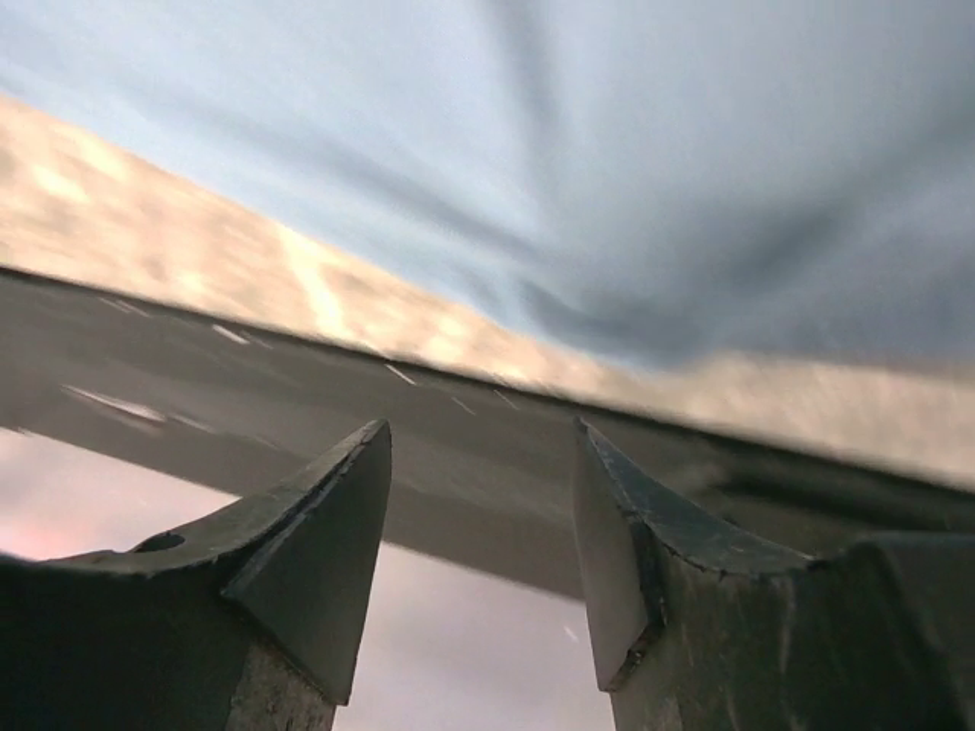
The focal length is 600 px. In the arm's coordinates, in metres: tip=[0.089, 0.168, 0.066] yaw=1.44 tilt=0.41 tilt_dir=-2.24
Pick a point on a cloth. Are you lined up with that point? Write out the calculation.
Cloth: pixel (655, 183)
Where the gripper would land: (549, 316)
Offset right in the picture ≈ 0.027 m
Offset up in the picture ≈ 0.047 m
Picture right, in the arm's axes = (cos(yaw), sin(yaw)) = (cos(1.44), sin(1.44)) = (0.130, 0.991)
Picture up, in the arm's axes = (-sin(yaw), cos(yaw)) = (-0.991, 0.130)
Move = offset right * picture right + offset up * picture up = 0.027 * (0.130, 0.991) + 0.047 * (-0.991, 0.130) = (-0.043, 0.033) m
Target = tip + move = (0.089, 0.168) + (-0.043, 0.033) = (0.046, 0.201) m
Distance to move = sqrt((-0.043)^2 + 0.033^2) = 0.054 m
Lined up (within 0.02 m)? 0.054 >= 0.02, so no
